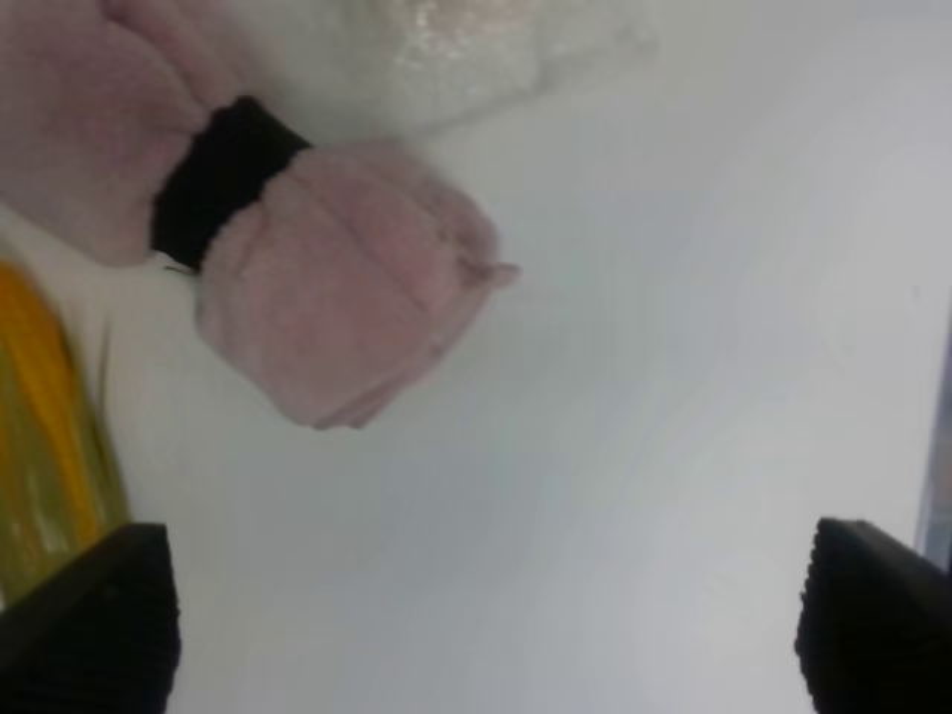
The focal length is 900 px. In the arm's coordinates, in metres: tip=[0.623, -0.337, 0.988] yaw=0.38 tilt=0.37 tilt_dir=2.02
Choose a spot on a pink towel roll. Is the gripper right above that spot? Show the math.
Pink towel roll: at (345, 267)
Going straight down, the gripper lands at: (482, 416)
Error right in the picture ~ -0.040 m
Error up in the picture ~ 0.053 m
Picture right, in the arm's axes = (cos(yaw), sin(yaw)) = (cos(0.38), sin(0.38)) = (0.929, 0.371)
Picture up, in the arm's axes = (-sin(yaw), cos(yaw)) = (-0.371, 0.929)
Move = error right * picture right + error up * picture up = -0.040 * (0.929, 0.371) + 0.053 * (-0.371, 0.929) = (-0.057, 0.034) m
Target = tip + move = (0.623, -0.337) + (-0.057, 0.034) = (0.566, -0.303) m
Distance to move = sqrt((-0.057)**2 + 0.034**2) = 0.066 m
Lined up (within 0.02 m)? 0.066 >= 0.02, so no
